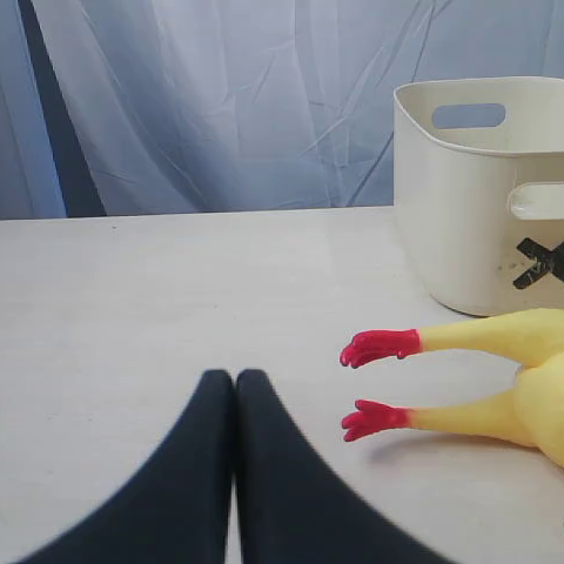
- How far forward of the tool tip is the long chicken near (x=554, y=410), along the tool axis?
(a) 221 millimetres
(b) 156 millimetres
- b
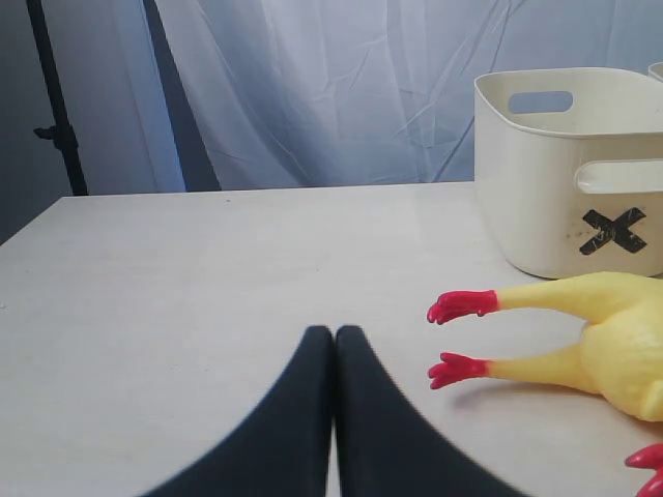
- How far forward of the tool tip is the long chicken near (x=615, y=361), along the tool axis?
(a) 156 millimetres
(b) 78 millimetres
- a
